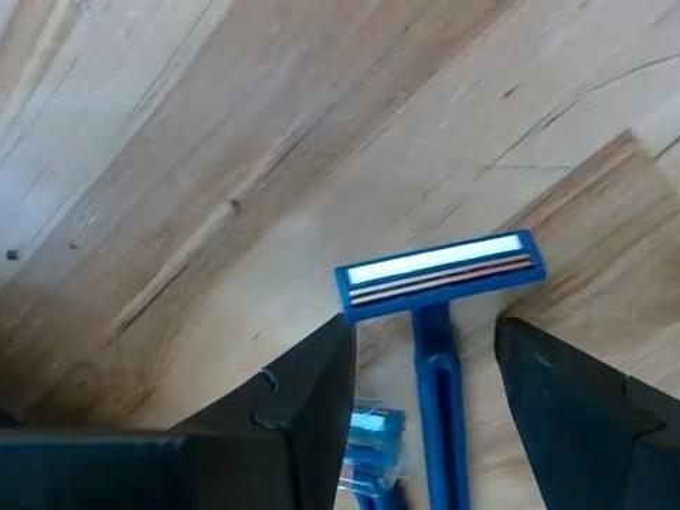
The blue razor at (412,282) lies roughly 20 millimeters from the fingertips.
